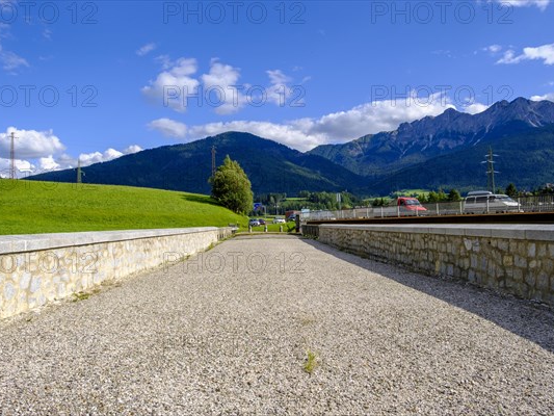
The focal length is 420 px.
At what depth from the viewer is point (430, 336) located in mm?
4482

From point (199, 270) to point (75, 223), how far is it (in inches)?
1491

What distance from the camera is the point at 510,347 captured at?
409 centimetres

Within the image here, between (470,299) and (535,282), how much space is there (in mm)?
918

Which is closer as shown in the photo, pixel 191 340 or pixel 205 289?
pixel 191 340

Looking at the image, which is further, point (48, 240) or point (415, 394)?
point (48, 240)

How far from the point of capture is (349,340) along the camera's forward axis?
14.2 feet

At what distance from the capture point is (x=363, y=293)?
717 centimetres

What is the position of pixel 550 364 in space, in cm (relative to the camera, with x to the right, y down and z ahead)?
(233, 134, 364)

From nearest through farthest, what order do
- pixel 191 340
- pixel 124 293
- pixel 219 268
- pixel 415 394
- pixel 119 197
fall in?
pixel 415 394, pixel 191 340, pixel 124 293, pixel 219 268, pixel 119 197

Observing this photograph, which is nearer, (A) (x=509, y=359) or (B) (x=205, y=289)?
(A) (x=509, y=359)

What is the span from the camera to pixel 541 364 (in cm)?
363

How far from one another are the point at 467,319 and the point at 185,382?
3.65m

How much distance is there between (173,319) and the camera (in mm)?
5357

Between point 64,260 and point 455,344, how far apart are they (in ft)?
19.6

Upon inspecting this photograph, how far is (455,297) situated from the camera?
262 inches

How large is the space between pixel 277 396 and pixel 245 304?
135 inches

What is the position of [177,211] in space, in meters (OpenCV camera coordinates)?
(-14.69, 0.55, 60.94)

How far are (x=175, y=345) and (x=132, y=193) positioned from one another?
72159 mm

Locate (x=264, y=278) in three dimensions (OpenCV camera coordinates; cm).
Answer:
(-28, 158, 940)

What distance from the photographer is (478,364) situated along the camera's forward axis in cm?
363

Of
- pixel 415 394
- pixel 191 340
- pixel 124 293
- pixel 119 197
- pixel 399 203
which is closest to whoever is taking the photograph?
pixel 415 394

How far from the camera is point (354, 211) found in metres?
36.3
